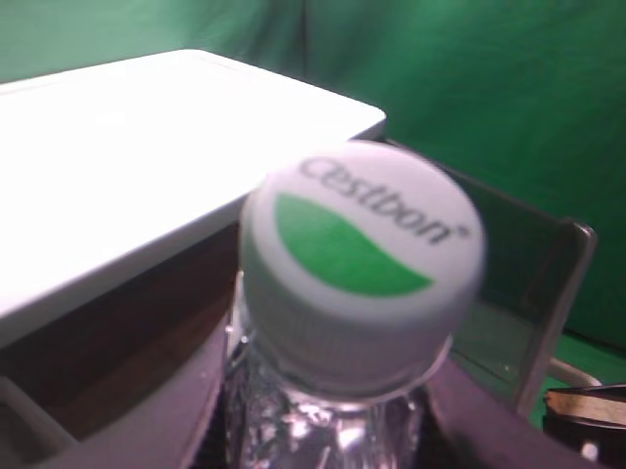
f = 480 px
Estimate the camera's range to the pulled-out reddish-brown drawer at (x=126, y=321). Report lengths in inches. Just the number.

9.6

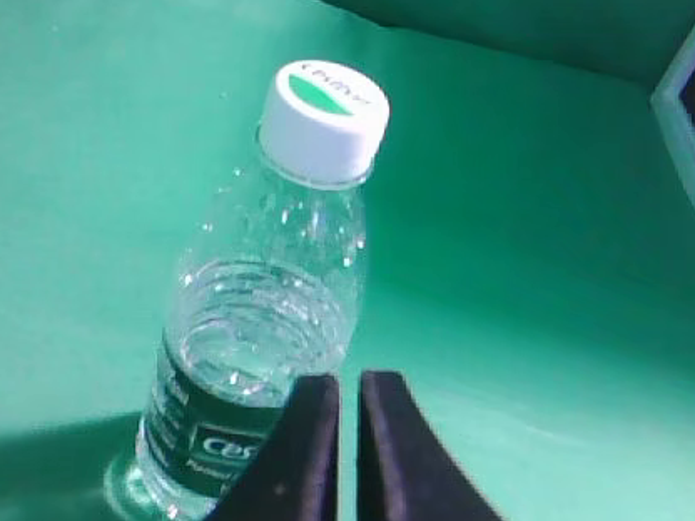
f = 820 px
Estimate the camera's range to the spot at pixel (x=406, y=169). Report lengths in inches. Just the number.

20.1

